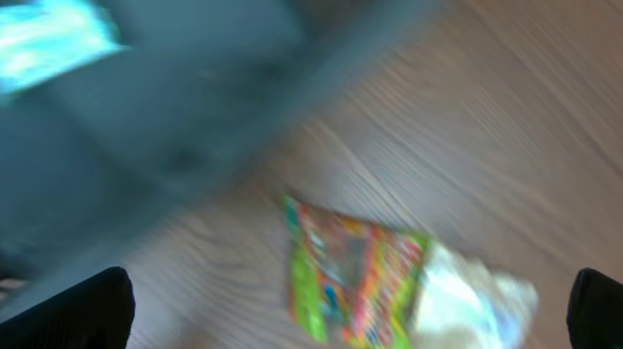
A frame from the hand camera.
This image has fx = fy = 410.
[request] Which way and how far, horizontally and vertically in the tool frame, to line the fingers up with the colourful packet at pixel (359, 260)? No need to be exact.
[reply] 1 cm to the right; 20 cm down
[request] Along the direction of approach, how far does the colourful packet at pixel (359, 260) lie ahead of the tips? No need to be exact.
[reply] 24 cm
